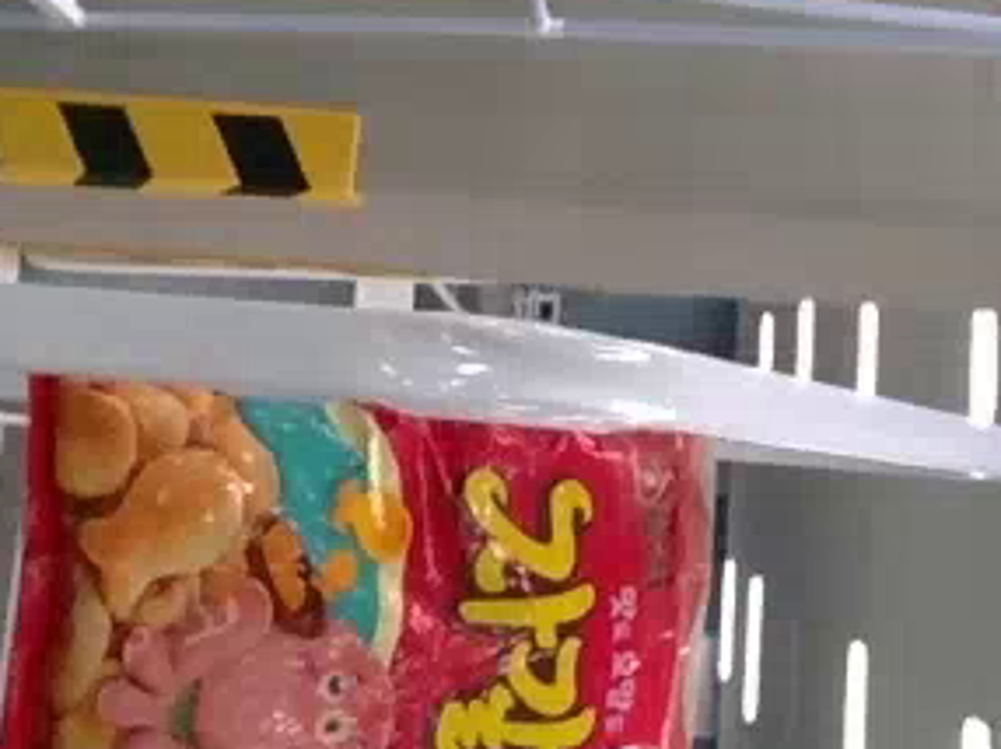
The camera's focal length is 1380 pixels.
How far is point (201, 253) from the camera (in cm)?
212.9
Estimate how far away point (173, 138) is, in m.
1.59
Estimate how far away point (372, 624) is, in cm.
38.5
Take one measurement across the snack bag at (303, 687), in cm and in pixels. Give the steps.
Real size ≈ 20.9 cm
Edges: (12, 660), (685, 724)
Size in pixels = sqrt((685 - 12)^2 + (724 - 660)^2) = 676 px
